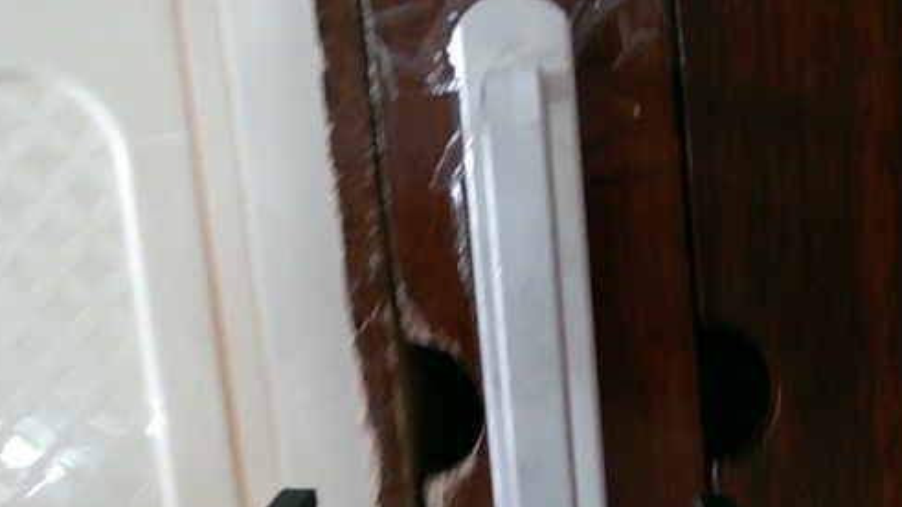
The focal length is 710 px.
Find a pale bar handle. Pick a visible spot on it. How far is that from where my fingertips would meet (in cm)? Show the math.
Where the fingertips would meet: at (497, 472), depth ≈ 16.3 cm
Pale bar handle: at (535, 383), depth ≈ 18.0 cm
Forward = object depth − fingertip depth = 18.0 − 16.3 = 1.7 cm
Right of the fingertips ≈ 0.8 cm
Down from the fingertips ≈ -1.7 cm
Straight-line distance = √(forward² + right² + down²) = √(1.7² + 0.8² + (-1.7)²) = 2.5 cm
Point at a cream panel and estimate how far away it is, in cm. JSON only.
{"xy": [122, 250], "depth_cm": 21.1}
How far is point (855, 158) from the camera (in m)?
0.197
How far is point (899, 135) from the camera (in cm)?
19.6
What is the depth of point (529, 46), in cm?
17.4
